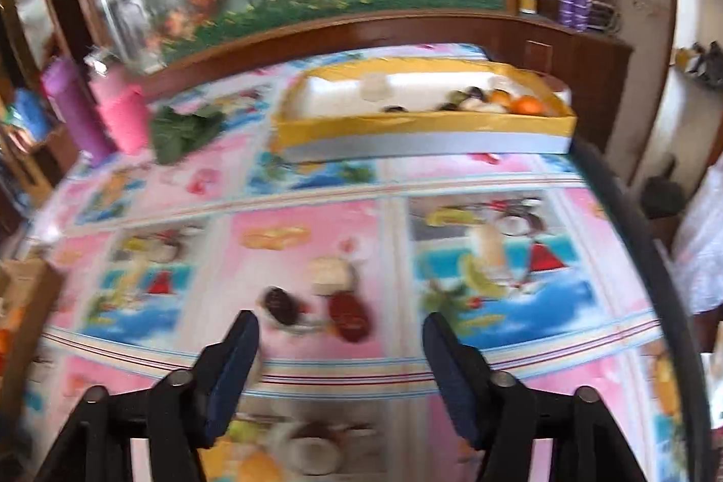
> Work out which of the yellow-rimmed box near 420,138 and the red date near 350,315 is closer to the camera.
I'd say the red date.
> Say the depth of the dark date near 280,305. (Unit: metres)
0.187 metres.
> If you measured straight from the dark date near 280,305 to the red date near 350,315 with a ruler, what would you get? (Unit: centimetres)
Around 4.5 centimetres, point to point.
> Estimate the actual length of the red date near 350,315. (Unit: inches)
It's 1.2 inches long.
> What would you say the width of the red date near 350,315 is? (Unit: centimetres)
Roughly 2.1 centimetres.
